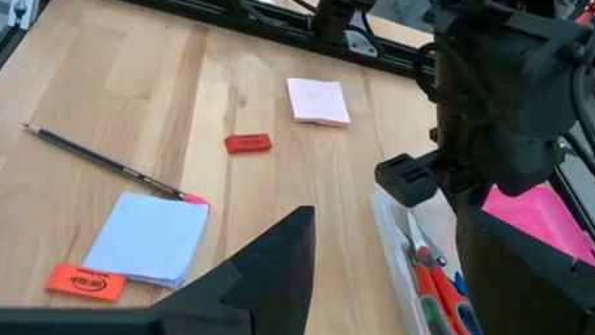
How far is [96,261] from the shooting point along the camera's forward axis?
1.122 feet

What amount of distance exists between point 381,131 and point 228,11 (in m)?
0.272

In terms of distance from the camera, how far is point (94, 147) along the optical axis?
414 mm

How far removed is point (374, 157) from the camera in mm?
528

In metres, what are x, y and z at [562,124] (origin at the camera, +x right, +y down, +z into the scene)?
(0.189, -0.030, 0.280)

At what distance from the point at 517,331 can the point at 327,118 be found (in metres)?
0.469

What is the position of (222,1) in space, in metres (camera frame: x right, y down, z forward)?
(-0.101, -0.229, 0.588)

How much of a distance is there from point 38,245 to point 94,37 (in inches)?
10.64

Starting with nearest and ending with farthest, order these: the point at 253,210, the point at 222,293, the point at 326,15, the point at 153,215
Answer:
1. the point at 222,293
2. the point at 153,215
3. the point at 253,210
4. the point at 326,15

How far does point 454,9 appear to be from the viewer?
0.324 m

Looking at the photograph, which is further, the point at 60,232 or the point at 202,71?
the point at 202,71

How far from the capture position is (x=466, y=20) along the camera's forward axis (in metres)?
0.310

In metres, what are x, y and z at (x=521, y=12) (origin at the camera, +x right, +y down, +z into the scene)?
(0.152, -0.105, 0.267)

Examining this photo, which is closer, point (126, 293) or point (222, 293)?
point (222, 293)

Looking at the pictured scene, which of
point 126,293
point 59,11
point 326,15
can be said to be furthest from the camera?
point 326,15

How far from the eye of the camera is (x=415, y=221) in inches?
18.06

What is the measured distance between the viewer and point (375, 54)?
0.658 meters

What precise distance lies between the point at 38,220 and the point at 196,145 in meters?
0.152

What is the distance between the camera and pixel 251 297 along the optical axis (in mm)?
63

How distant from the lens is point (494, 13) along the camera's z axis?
27.8 centimetres

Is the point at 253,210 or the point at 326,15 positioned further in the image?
the point at 326,15

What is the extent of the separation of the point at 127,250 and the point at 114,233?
0.065 ft
